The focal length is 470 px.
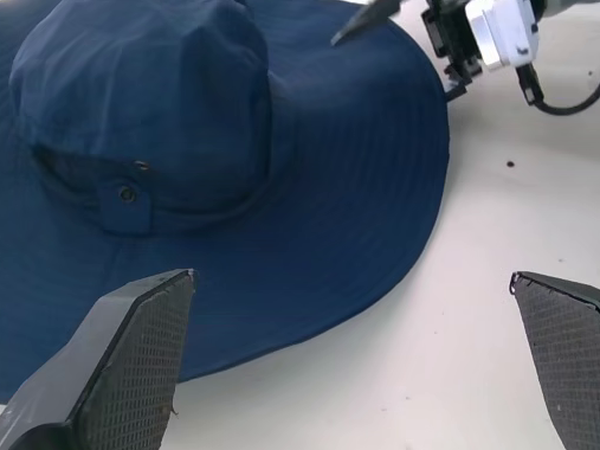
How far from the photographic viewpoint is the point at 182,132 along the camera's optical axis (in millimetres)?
230

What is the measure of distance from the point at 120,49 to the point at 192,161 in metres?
0.063

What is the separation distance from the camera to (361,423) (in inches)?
8.69

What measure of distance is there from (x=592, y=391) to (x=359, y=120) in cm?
27.1

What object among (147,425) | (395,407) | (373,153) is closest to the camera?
(147,425)

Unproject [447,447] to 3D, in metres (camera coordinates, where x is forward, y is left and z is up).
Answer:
(0.212, -0.070, -0.105)

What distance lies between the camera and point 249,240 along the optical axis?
0.264 metres

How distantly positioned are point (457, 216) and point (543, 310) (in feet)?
0.687

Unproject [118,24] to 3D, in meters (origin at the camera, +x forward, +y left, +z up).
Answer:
(0.242, 0.092, 0.102)

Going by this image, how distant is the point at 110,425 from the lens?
6.2 centimetres

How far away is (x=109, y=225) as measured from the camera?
0.259 metres

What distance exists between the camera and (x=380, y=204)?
0.944ft

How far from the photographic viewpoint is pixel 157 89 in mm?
226

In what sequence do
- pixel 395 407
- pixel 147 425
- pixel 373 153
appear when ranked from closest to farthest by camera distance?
pixel 147 425 → pixel 395 407 → pixel 373 153

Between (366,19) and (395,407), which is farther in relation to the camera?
(366,19)

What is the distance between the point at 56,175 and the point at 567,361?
253mm

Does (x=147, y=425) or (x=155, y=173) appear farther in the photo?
(x=155, y=173)

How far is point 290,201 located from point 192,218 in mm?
59

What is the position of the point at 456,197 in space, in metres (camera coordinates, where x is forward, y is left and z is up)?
(0.300, -0.101, 0.018)

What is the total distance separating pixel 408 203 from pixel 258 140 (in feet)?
0.328

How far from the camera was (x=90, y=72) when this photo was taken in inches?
9.07

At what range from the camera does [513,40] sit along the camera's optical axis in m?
0.275

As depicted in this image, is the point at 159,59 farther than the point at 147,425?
Yes
